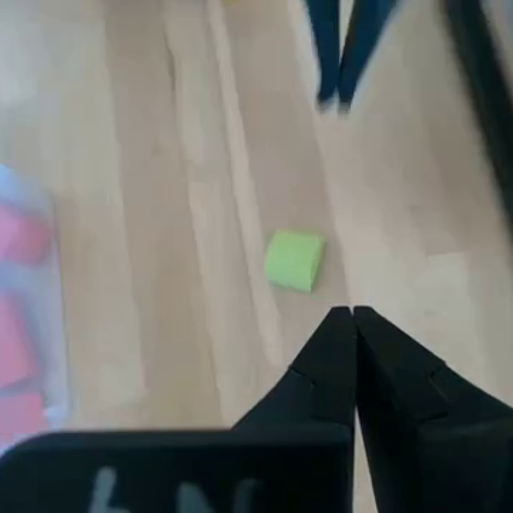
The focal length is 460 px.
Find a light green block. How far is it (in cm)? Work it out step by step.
Location: (297, 248)
Endpoints: (286, 287), (299, 234)
Size in pixels = √((299 - 286)² + (287 - 234)²) = 55 px
Actual size ≈ 3.4 cm
Depth = focal length · actual size / size in pixels = 460 · 3.4 / 55 = 28.4 cm
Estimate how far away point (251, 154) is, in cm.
31.1
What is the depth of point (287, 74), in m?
0.316
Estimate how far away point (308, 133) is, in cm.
30.6
